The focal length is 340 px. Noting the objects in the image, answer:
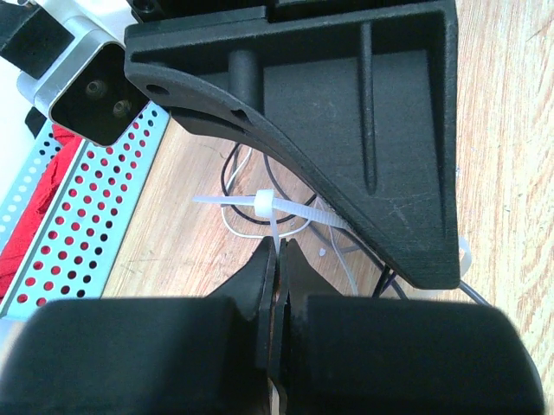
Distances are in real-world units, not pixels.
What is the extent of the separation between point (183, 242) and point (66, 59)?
0.680ft

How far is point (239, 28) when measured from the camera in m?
0.093

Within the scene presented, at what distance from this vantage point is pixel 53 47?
0.120 meters

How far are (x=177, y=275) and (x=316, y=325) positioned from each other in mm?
279

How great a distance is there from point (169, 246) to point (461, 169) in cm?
25.0

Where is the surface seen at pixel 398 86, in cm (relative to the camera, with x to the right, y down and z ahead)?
(3.5, -3.5, 9.7)

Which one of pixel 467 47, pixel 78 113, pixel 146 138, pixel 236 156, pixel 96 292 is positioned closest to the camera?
pixel 78 113

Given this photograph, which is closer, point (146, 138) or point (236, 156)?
point (236, 156)

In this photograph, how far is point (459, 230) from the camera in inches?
6.71

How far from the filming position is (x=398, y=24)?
0.089 metres

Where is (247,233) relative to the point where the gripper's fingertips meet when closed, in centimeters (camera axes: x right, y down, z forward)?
(-1.7, 0.2, 11.3)

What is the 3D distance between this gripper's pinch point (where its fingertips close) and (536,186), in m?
0.132

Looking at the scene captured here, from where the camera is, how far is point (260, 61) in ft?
0.329

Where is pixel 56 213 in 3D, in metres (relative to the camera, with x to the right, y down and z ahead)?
(-0.211, 0.005, 0.320)

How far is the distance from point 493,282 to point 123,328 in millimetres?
166

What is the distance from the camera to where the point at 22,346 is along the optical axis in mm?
32

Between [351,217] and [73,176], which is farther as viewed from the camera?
[73,176]

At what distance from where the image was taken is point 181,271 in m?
0.292

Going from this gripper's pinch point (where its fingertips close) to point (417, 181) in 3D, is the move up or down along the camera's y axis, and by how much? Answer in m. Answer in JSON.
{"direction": "up", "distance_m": 0.025}

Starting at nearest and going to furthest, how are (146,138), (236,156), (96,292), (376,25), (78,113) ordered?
1. (376,25)
2. (78,113)
3. (236,156)
4. (96,292)
5. (146,138)

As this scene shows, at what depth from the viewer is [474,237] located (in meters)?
0.165

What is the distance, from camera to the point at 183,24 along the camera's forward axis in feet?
0.316

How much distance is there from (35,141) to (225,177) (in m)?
0.393

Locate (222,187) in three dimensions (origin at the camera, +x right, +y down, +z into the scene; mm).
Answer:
(-48, -19, 297)

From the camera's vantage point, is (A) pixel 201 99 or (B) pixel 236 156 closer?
(A) pixel 201 99

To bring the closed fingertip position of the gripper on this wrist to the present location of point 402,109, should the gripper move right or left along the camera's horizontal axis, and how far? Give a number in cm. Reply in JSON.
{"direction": "right", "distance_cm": 4.2}

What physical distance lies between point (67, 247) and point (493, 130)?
36.2 cm
